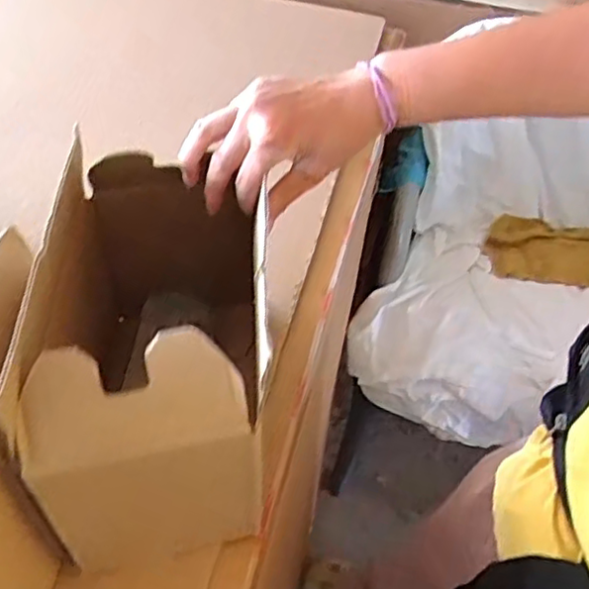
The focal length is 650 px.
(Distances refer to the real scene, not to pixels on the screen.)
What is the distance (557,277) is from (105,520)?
906 mm

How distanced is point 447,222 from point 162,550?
2.679ft

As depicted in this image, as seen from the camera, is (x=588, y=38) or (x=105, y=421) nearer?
(x=105, y=421)

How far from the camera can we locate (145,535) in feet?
1.53

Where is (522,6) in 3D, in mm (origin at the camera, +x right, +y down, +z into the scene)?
(392, -496, 1124)

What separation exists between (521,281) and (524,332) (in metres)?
0.11

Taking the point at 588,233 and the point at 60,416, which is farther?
the point at 588,233

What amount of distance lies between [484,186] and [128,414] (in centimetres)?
90.4

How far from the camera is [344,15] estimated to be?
102.2cm

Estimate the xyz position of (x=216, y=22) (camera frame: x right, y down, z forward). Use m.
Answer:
(-0.133, -0.464, 1.107)

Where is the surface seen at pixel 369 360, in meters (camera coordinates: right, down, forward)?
(0.113, 0.099, 0.983)

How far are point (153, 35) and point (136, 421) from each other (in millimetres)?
991

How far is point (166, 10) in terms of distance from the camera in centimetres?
110.7

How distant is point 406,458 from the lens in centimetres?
136.8

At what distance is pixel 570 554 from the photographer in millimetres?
437

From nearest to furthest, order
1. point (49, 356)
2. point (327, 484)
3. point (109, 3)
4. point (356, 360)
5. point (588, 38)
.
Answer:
point (49, 356) < point (588, 38) < point (356, 360) < point (109, 3) < point (327, 484)

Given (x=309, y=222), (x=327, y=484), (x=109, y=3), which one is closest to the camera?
(x=309, y=222)

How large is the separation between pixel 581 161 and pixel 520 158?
0.10 meters

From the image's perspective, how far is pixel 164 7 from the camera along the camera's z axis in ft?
3.61

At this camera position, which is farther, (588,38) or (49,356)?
(588,38)

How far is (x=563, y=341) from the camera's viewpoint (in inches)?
40.31

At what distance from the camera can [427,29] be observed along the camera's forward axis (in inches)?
44.68

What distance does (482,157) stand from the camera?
1071 mm
